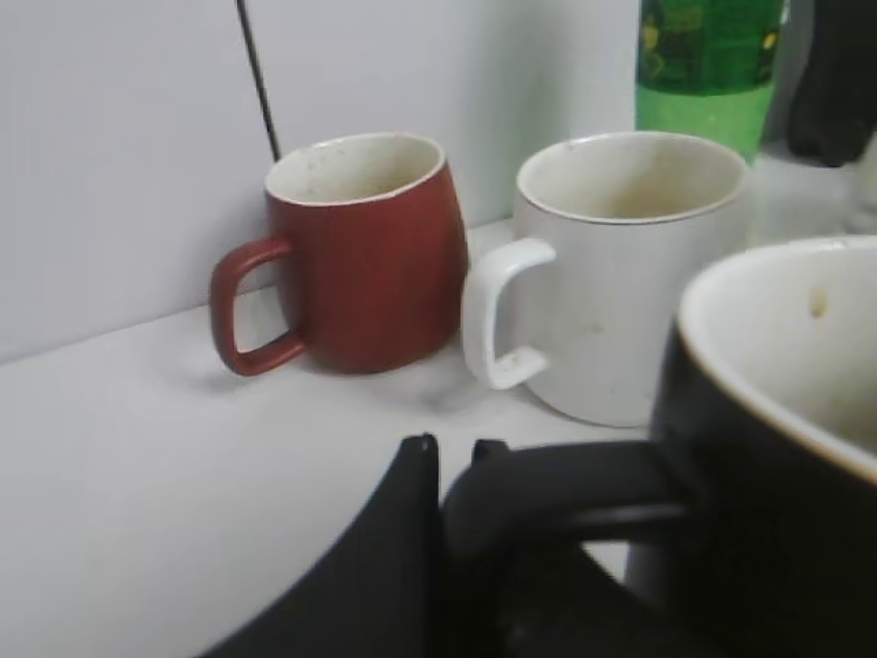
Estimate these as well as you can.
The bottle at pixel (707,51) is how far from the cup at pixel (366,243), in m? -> Approximately 0.158 metres
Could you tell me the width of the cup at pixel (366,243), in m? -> Approximately 0.102 metres
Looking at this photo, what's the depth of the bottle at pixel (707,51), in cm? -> Approximately 27.4 centimetres
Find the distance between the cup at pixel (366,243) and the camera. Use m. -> Approximately 0.263 metres
